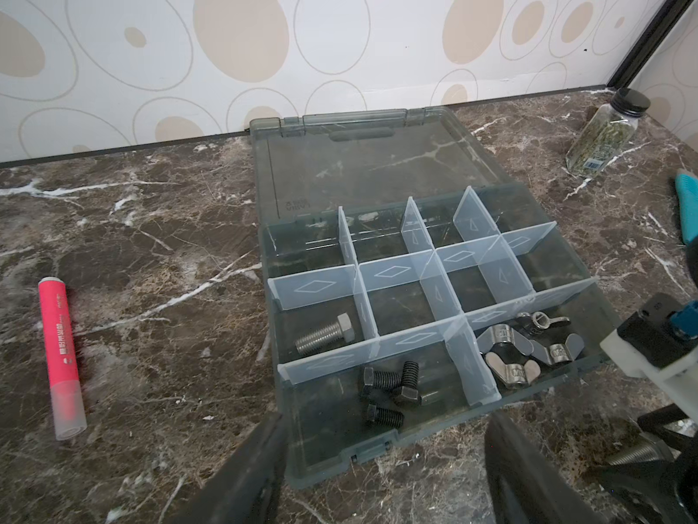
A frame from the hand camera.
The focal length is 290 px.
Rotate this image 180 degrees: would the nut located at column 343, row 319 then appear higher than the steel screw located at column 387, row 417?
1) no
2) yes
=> 1)
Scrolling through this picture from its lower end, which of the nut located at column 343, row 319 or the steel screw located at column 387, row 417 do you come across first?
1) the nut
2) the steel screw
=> 2)
